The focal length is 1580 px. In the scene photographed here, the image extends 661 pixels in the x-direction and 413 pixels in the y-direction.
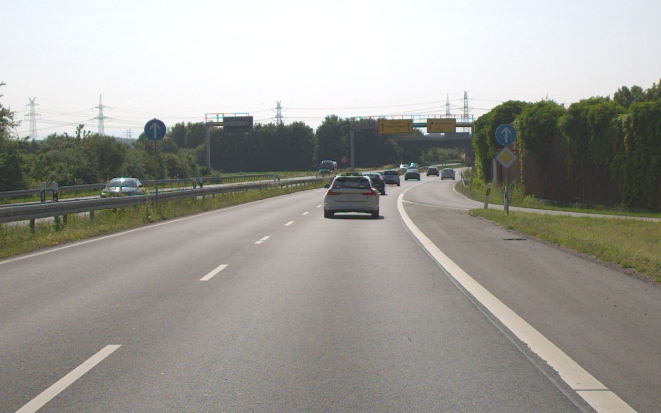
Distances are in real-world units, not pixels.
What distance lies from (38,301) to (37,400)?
758 cm

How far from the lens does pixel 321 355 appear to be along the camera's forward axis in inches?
514

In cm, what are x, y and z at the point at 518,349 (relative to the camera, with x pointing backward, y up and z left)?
(-1357, -122, -162)

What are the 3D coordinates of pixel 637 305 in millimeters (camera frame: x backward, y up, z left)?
(-18061, -1132, -3522)

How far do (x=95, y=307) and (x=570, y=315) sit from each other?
5.15 m

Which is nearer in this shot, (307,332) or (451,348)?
(451,348)

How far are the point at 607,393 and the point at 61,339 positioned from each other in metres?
5.34

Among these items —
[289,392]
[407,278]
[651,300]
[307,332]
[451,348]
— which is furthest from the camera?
[407,278]

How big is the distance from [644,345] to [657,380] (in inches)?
95.4

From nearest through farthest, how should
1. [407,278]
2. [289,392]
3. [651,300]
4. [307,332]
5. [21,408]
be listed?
[21,408] → [289,392] → [307,332] → [651,300] → [407,278]

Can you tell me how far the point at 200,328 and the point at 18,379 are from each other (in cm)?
382

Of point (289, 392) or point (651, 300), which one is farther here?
point (651, 300)

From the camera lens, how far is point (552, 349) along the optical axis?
13539 millimetres

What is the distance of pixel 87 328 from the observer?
1506cm

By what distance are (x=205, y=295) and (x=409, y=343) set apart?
5.58 metres

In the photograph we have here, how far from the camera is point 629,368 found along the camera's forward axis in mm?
12317

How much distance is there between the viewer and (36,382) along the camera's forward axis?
1123cm

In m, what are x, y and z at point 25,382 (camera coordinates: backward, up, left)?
(-11.36, -1.25, 2.19)

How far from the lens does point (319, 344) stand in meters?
13.9

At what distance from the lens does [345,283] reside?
831 inches

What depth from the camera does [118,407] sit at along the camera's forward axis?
1008cm

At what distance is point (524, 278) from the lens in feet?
73.4
